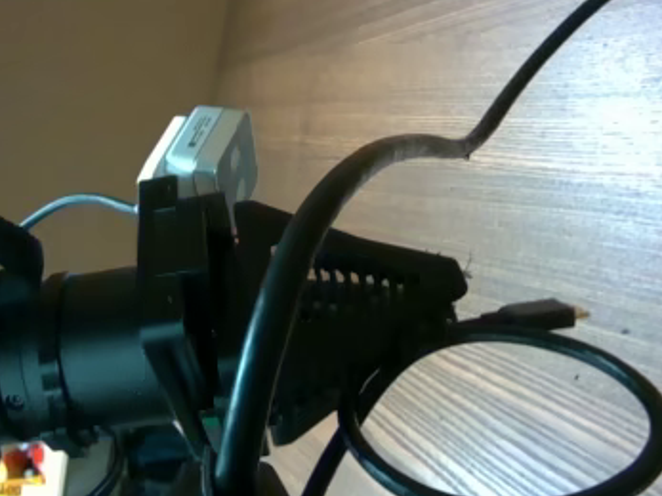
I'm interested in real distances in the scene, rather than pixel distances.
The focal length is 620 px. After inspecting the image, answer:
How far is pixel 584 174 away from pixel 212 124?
0.814 ft

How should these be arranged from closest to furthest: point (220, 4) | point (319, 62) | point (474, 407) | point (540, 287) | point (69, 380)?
point (69, 380), point (540, 287), point (474, 407), point (319, 62), point (220, 4)

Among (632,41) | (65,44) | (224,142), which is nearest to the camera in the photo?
(224,142)

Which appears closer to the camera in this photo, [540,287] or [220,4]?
[540,287]

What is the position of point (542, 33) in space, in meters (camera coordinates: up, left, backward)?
(0.141, -0.136, -0.436)

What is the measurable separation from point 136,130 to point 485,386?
0.58 metres

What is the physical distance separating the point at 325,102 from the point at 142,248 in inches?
19.30

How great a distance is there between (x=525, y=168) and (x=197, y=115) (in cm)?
25.4

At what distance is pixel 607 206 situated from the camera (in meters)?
0.39

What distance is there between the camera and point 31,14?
719 millimetres

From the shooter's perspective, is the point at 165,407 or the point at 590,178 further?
the point at 590,178

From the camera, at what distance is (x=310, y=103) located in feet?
2.17

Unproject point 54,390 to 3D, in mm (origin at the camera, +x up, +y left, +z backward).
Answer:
(-45, 86, -181)

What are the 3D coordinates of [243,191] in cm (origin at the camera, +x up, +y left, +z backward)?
(2.4, 3.9, -26.6)

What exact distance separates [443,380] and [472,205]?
131mm

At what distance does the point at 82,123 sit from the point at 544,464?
2.171 ft

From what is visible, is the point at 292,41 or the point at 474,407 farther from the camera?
the point at 292,41

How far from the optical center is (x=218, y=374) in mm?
179

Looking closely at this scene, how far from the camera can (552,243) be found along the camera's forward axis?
16.33 inches

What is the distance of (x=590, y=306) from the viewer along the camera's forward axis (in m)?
0.39

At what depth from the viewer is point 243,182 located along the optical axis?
26.5 cm

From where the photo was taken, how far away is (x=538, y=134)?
431mm

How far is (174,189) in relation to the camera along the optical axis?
0.19 m
